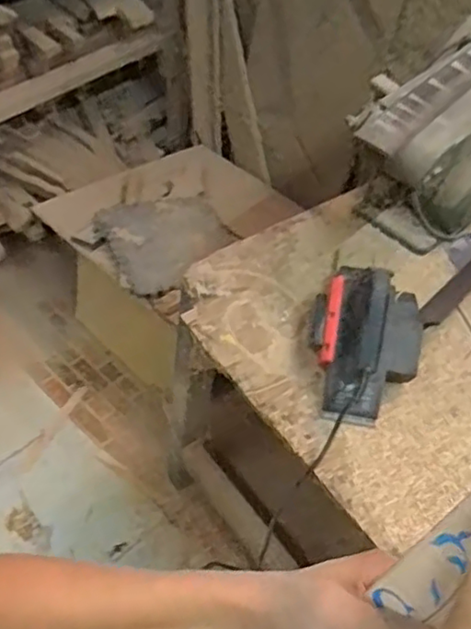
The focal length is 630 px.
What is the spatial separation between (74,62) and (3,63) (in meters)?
0.21

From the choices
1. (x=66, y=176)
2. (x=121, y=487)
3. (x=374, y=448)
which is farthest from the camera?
(x=66, y=176)

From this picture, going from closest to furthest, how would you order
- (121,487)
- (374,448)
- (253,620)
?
(253,620) → (374,448) → (121,487)

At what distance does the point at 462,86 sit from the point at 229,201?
2.922 feet

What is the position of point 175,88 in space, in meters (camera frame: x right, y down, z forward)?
(-0.190, -0.674, 2.031)

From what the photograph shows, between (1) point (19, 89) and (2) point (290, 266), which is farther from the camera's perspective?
(1) point (19, 89)

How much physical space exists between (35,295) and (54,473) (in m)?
0.58

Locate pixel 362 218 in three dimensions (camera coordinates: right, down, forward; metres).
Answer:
(0.222, -0.161, 1.165)

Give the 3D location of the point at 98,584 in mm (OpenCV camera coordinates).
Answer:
(-89, 177, 390)

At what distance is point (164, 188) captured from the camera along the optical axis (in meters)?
1.73

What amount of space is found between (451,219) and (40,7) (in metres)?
1.23

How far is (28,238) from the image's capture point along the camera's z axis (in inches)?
74.91

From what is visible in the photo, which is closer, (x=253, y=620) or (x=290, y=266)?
(x=253, y=620)

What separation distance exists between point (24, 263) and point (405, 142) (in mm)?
1337

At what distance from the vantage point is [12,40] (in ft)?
5.05

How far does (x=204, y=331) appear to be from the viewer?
976 mm

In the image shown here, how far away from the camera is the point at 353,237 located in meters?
1.13

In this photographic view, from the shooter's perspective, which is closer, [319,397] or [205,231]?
[319,397]

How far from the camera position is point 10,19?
59.10 inches

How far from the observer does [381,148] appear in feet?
2.81

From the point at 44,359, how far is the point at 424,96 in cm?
119.3

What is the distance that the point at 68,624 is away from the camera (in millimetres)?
384

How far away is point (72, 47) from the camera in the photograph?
1.70m
